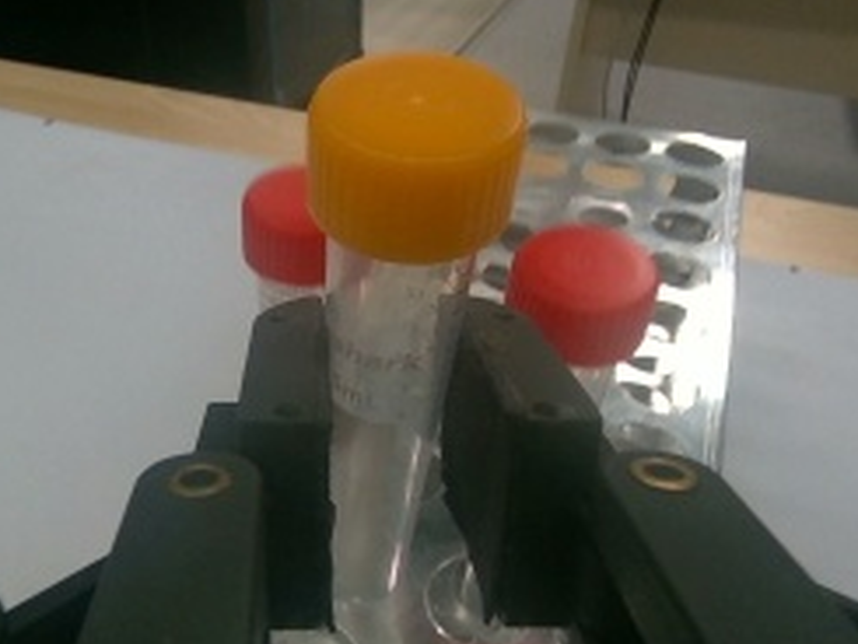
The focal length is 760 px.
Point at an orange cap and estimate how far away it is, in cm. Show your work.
Location: (418, 124)
Endpoints: (309, 157), (520, 157)
Apparent size = 520 - 309 = 211 px
Real size ≈ 1.8 cm
Depth = focal length * real size / apparent size = 760 * 1.8 / 211 = 6.5 cm
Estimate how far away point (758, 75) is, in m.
1.260
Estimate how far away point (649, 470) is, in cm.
7.5
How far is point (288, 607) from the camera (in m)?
0.082
